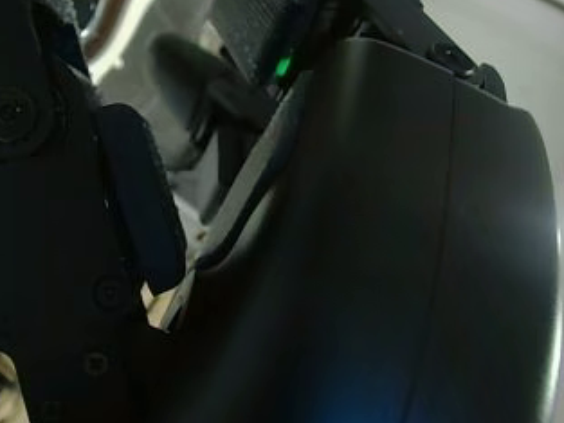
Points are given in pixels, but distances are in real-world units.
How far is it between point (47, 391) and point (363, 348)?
3.9 cm

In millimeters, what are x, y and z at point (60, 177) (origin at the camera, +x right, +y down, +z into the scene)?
(-28, -4, 66)

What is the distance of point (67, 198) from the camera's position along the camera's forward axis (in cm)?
6.6

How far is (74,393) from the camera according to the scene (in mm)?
67

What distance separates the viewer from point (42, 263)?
0.214ft

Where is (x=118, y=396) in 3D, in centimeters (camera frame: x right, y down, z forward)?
(-2.1, 2.3, 6.8)

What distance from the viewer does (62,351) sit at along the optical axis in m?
0.066

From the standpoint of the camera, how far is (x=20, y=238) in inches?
2.54

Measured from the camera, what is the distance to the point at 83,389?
0.220 ft

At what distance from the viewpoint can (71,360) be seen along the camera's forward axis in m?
0.067

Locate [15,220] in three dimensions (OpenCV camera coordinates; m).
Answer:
(-0.034, 0.001, 0.064)

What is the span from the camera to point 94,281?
0.220 ft

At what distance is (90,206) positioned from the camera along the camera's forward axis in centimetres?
6.7
